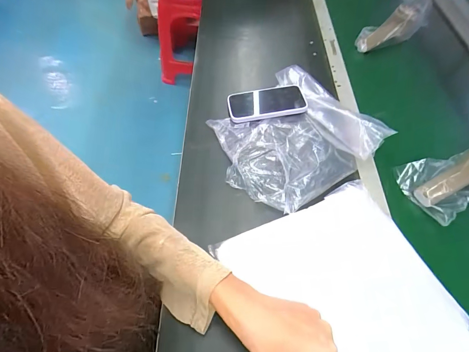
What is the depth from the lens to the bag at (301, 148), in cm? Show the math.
Edges: (206, 122), (395, 133)
Real size across the line of sight ≈ 33.2 cm
Size in pixels = sqrt((395 - 206)^2 + (133 - 122)^2) = 189 px
Focal length ≈ 290 px
Depth = focal length * real size / size in pixels = 290 * 33.2 / 189 = 50.9 cm
